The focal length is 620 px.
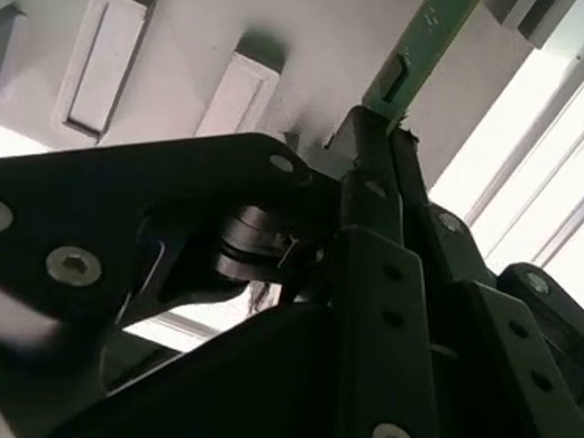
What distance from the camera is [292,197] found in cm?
11.0

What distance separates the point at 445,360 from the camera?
91 mm

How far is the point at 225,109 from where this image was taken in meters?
0.22

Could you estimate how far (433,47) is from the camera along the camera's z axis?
14.9 cm

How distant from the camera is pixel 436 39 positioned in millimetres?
149

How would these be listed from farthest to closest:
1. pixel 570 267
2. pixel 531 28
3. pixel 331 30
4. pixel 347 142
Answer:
pixel 570 267, pixel 331 30, pixel 531 28, pixel 347 142

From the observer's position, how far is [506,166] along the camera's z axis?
23.9 centimetres

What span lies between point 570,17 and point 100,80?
16.3cm

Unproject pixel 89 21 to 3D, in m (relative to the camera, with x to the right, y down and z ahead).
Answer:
(-0.065, -0.064, 0.201)

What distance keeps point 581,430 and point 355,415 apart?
32 mm

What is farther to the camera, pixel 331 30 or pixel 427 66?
pixel 331 30

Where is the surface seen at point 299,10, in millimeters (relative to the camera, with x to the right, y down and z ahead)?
(2, -70, 202)

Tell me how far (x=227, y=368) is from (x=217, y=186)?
0.04 meters

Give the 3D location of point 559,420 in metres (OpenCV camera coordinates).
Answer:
(0.033, 0.025, 0.076)

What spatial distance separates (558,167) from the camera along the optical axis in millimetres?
237

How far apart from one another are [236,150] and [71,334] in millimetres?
50

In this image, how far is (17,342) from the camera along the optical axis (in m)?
0.07

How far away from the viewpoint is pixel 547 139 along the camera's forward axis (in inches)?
9.07

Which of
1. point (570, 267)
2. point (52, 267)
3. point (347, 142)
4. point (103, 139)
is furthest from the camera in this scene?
point (570, 267)

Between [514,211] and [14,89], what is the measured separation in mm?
199

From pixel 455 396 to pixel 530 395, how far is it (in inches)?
0.44

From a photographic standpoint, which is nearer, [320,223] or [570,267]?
[320,223]

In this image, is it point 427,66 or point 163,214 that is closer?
point 163,214
